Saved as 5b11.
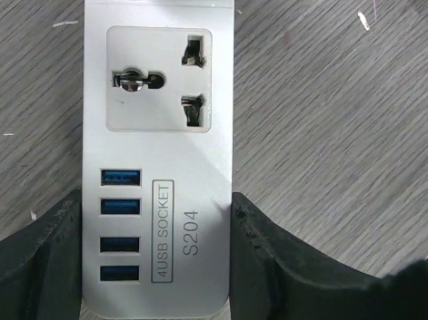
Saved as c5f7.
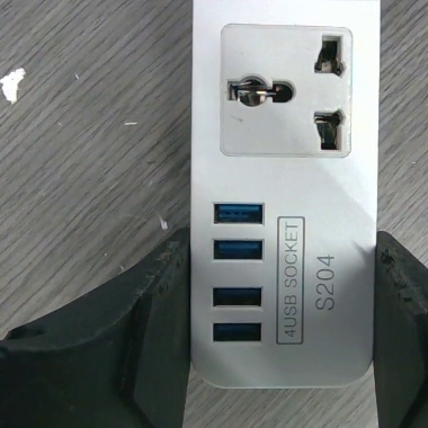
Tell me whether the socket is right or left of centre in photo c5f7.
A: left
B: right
B
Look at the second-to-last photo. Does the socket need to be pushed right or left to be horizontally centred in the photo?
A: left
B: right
B
